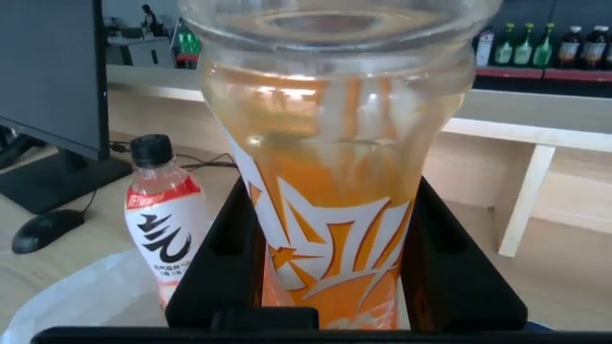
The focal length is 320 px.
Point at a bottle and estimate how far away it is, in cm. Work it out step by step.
Pixel: (572, 39)
Edges: (565, 68), (574, 26)
Span in pixels = sqrt((574 - 565)^2 + (68 - 26)^2) = 43 px
Physical span: about 18.0 cm
Distance from the camera = focal length * physical span / span in pixels = 320 * 18.0 / 43 = 134.0 cm
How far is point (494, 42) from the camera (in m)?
1.510
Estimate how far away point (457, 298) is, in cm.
6.6
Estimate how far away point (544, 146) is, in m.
0.353
